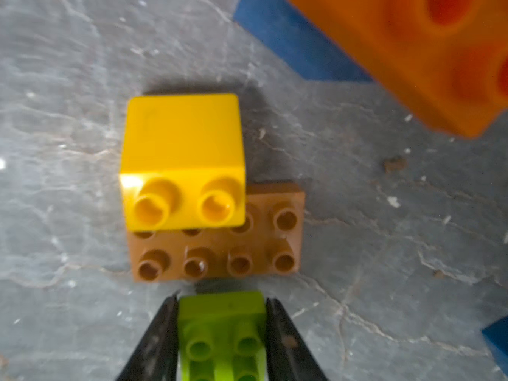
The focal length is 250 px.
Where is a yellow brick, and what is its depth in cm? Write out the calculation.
Location: (195, 129)
Edge pixels: (179, 95), (184, 228)
Apparent size = √((184 - 179)² + (228 - 95)²) = 133 px
Actual size ≈ 3.6 cm
Distance from the camera = focal length × actual size / apparent size = 250 × 3.6 / 133 = 6.8 cm
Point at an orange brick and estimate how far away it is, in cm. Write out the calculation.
Location: (253, 248)
Edge pixels: (127, 239), (302, 226)
Apparent size = √((302 - 127)² + (239 - 226)²) = 175 px
Actual size ≈ 6.1 cm
Distance from the camera = focal length × actual size / apparent size = 250 × 6.1 / 175 = 8.7 cm
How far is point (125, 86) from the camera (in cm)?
8.4
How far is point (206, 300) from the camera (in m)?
0.089
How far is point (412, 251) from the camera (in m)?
0.110
